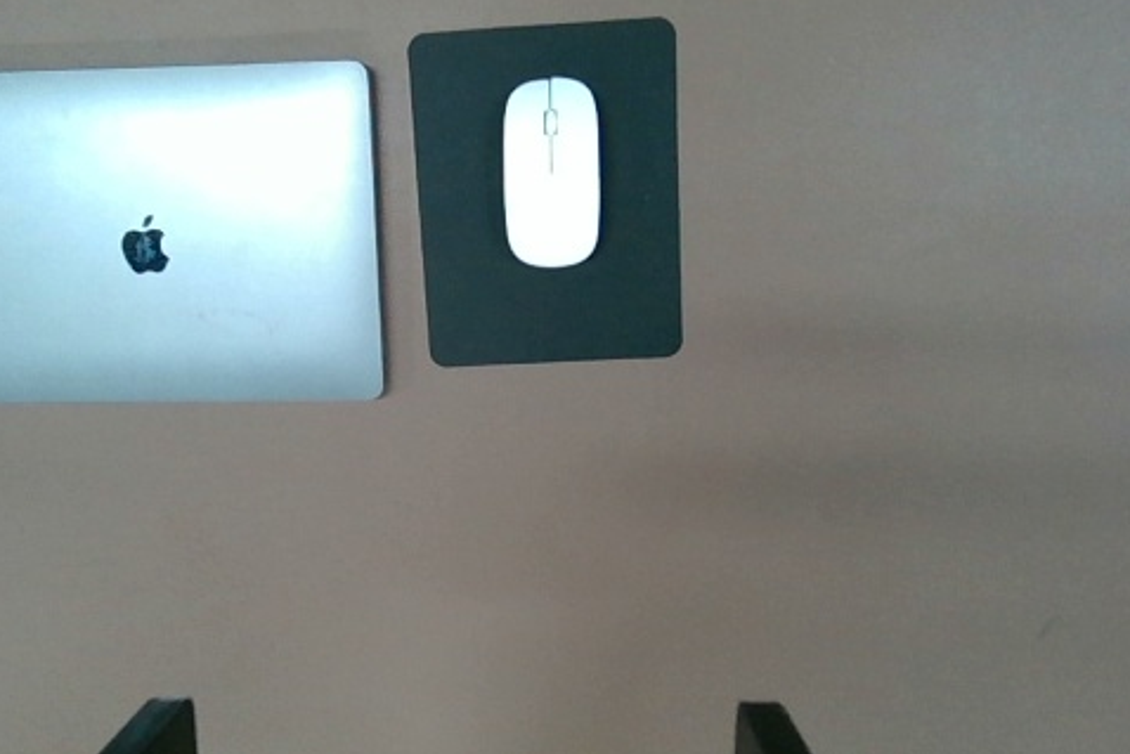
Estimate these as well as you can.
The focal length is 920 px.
Question: To keep the silver laptop from colliding with the mouse, which sideways direction in the image should it not be moved, right or left?
Answer: Right

Question: After a quarter turn to the left, which edge would the silver laptop be closer to, the bottom or top?
Answer: Bottom

Question: If both sat the same distance from one lamp, which of the mouse or the silver laptop would cast the smaller shadow?
Answer: The mouse

Question: If you read the image row by row starting at the top edge, which of the mouse or the silver laptop comes up first?
Answer: The mouse

Question: If the silver laptop rested centered on top of the mouse, would it hide the mouse from a camera looking straight down?
Answer: Yes

